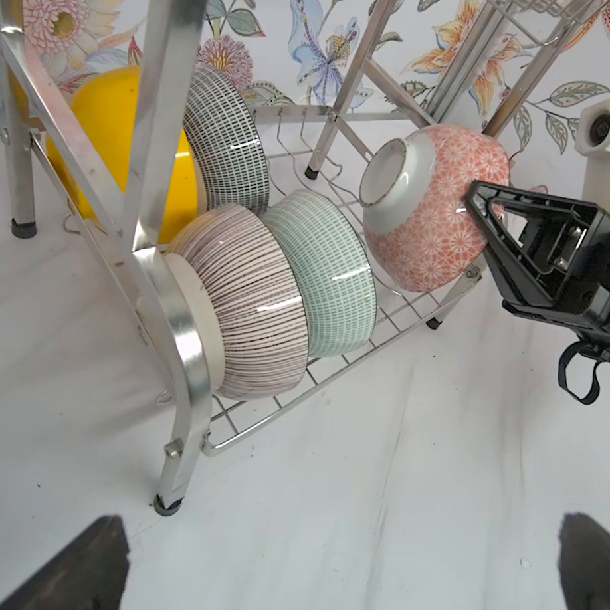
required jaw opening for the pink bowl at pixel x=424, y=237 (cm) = 8.3
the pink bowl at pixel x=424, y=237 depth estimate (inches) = 11.1
